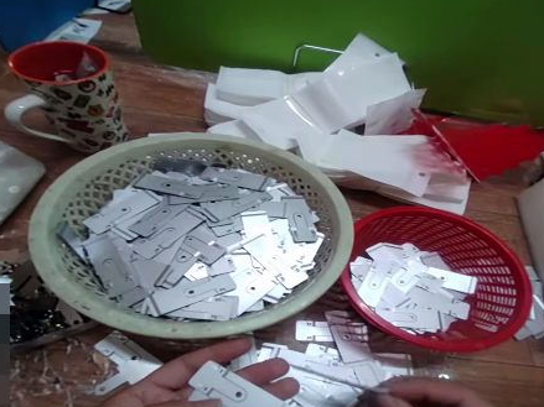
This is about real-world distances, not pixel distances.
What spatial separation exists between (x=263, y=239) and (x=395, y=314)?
15.0cm

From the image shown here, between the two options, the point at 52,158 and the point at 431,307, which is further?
the point at 52,158

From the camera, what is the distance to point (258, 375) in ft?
0.788

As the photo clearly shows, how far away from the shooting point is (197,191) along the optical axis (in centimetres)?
35.1

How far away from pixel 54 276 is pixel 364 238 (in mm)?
259

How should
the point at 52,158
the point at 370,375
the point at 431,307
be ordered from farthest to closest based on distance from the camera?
the point at 52,158
the point at 431,307
the point at 370,375

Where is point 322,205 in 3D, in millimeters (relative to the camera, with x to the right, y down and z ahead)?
(45, 4, 345)

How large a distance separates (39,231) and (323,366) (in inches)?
9.99

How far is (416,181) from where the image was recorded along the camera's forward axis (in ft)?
1.361

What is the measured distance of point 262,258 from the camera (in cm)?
31.2

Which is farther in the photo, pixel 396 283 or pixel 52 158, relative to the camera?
pixel 52 158

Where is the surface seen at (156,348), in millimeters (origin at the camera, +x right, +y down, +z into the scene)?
(-93, 157, 310)

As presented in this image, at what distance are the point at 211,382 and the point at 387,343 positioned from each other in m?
0.171

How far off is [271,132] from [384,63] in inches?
7.44

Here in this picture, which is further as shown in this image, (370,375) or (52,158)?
(52,158)

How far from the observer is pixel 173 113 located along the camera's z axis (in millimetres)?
515

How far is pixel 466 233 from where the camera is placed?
0.362 meters

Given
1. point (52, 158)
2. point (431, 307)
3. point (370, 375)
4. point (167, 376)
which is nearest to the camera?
point (167, 376)

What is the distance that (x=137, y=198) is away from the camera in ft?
1.137

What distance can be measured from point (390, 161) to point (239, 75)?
0.243 meters

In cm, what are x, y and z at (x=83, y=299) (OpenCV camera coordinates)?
(-11.9, 8.1, 24.8)

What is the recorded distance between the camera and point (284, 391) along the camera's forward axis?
9.00 inches

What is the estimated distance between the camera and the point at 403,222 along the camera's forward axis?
370mm
